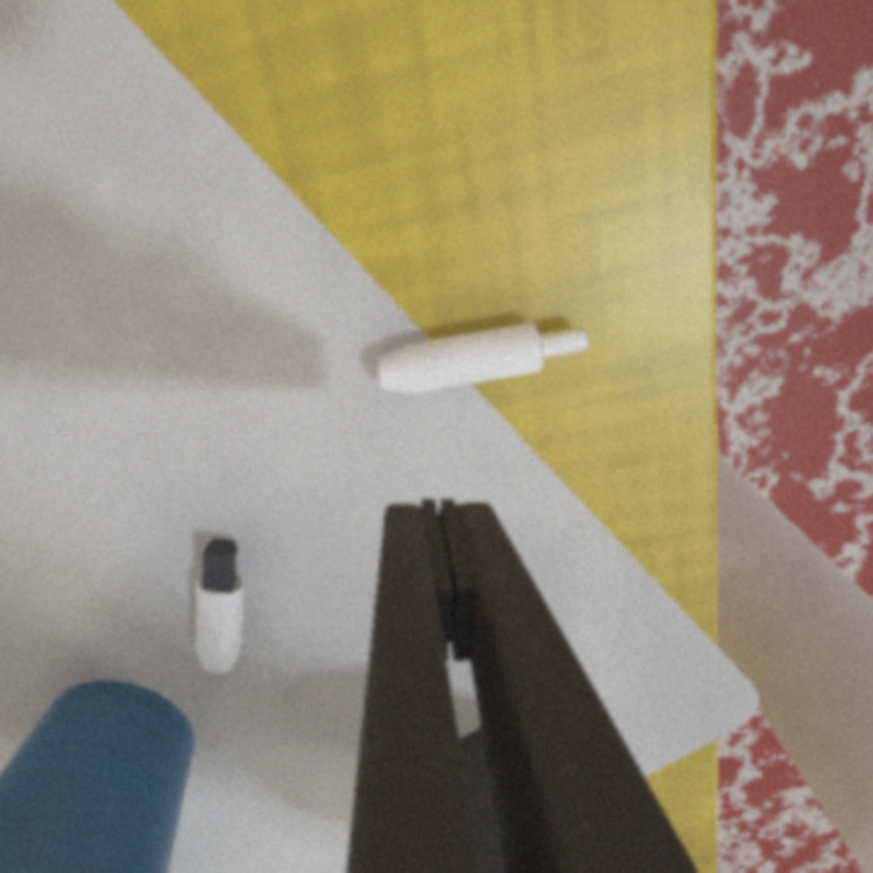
To get the tool pointing straight at the plug at (219, 607), which way do I go and by how much? In m, please. Roughly is fine.
=> 0.05 m left; 0.06 m down
If the end effector wanted to touch the plug at (476, 357), how should it shift along each of its own axes? In m, please. Roughly is fine.
=> 0.01 m right; 0.01 m up; 0.05 m forward
I need to center on the surface at (347, 687). Shift left or right?
=> left
Find: distance between gripper tips and the surface at (153, 253). In m, please. Roughly is fine.
=> 0.09 m
Along the approach axis only, how far from the fingertips to the plug at (219, 607)? In m, please. Roughly is fine.
=> 0.05 m
